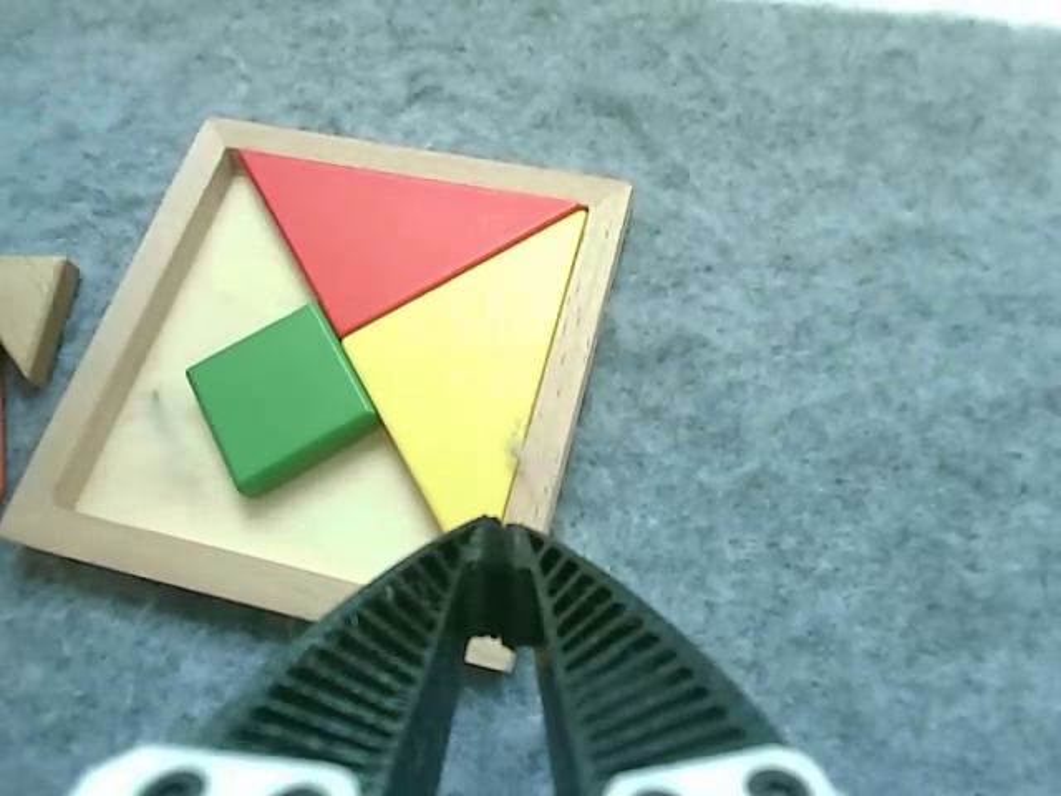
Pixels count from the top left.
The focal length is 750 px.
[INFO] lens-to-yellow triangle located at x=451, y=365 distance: 172 mm.
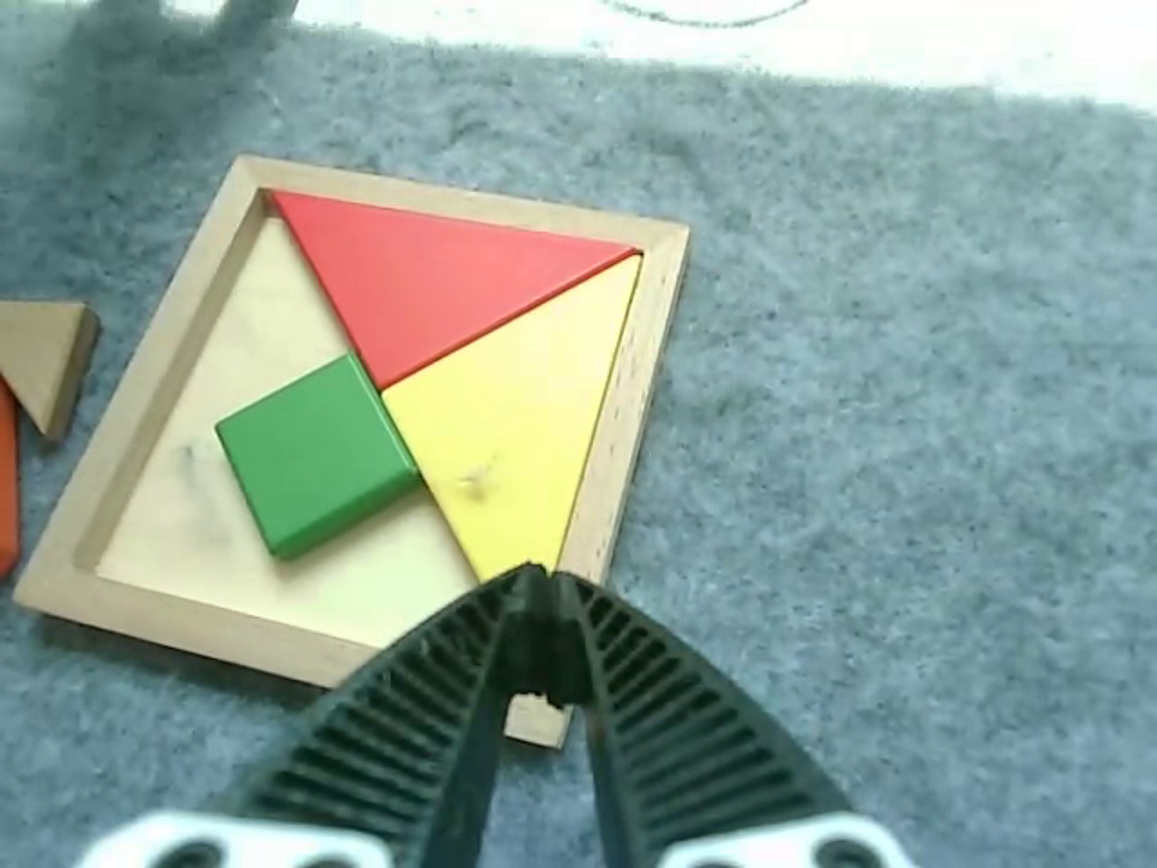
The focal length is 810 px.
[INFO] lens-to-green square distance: 174 mm.
